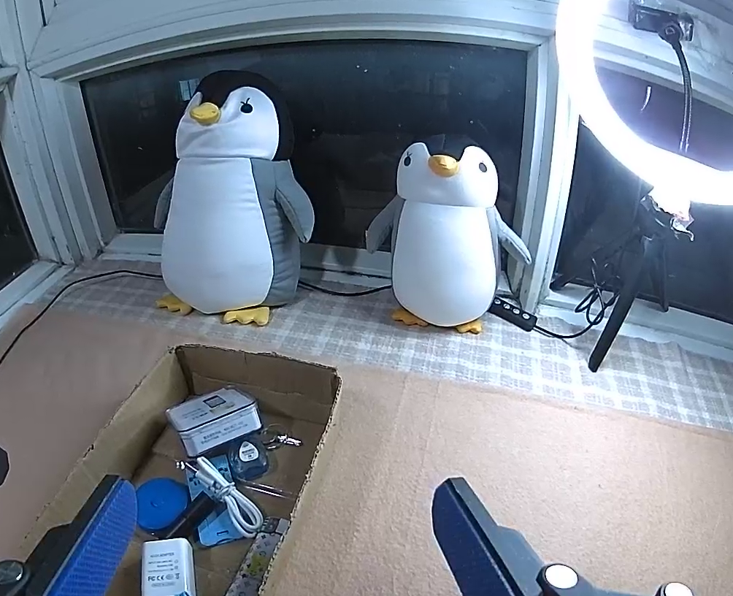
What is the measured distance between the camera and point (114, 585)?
9.45 inches

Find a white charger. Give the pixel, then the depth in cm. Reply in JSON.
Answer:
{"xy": [166, 569], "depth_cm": 23.8}

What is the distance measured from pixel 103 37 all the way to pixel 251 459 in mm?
557

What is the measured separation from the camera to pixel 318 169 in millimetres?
583

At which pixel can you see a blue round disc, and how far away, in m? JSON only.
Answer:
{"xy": [160, 505], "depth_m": 0.294}

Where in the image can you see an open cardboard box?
(317,440)

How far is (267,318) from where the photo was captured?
0.53 meters

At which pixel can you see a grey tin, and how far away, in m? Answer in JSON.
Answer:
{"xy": [212, 418], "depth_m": 0.323}

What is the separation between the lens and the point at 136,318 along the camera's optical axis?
0.53m

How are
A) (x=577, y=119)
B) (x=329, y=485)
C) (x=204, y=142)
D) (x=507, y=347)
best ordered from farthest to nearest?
(x=507, y=347) → (x=204, y=142) → (x=577, y=119) → (x=329, y=485)

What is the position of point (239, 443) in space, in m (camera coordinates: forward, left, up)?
(0.343, 0.102, -0.118)

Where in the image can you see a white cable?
(230, 494)

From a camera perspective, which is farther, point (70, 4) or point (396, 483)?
point (70, 4)

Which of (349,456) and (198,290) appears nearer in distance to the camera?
(349,456)

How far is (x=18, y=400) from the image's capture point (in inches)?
15.67

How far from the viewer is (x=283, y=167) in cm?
50.5

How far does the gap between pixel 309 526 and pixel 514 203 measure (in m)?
0.44

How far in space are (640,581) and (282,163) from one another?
0.55m

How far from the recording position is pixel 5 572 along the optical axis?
5.2cm

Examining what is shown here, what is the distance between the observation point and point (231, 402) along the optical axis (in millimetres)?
352

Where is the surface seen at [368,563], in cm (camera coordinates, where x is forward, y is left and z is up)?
(28.4, -0.8, -18.8)

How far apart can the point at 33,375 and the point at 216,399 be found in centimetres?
28.3
